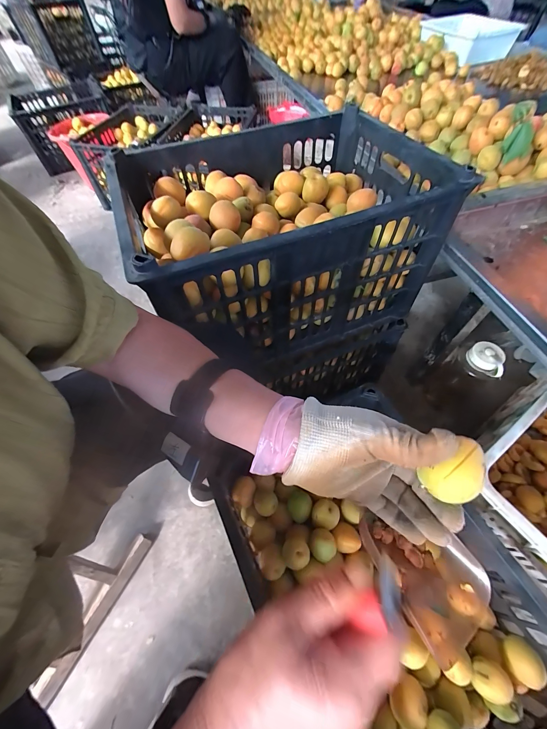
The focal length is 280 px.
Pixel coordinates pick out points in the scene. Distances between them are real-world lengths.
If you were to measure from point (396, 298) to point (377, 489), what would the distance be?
443 mm

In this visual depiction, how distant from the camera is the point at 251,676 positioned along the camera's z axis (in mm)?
151

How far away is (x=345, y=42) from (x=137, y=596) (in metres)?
1.897

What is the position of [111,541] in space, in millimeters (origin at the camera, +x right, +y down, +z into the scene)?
(-378, 411, 644)

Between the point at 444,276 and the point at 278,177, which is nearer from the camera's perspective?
the point at 278,177

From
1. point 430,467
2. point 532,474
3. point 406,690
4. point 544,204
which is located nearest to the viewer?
point 430,467

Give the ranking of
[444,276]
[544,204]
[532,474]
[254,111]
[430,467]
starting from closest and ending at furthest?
1. [430,467]
2. [544,204]
3. [532,474]
4. [444,276]
5. [254,111]

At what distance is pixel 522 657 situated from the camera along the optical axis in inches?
15.37

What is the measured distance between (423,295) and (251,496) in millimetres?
911

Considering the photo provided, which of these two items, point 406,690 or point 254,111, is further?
point 254,111

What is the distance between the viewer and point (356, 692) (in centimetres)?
13.9

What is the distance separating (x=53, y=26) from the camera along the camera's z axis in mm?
1681

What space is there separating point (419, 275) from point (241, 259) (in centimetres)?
35.6

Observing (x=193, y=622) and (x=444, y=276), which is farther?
(x=444, y=276)

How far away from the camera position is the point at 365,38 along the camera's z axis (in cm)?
113.5

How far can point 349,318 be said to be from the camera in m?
0.571

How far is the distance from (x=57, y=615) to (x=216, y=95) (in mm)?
2091

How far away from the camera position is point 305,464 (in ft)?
0.684

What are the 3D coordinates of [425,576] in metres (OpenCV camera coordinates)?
(0.233, 0.325, 0.424)

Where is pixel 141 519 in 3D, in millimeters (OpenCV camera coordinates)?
(-318, 372, 665)

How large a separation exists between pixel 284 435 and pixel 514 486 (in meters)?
0.725

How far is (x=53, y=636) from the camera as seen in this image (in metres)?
0.275

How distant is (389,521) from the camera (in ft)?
0.784
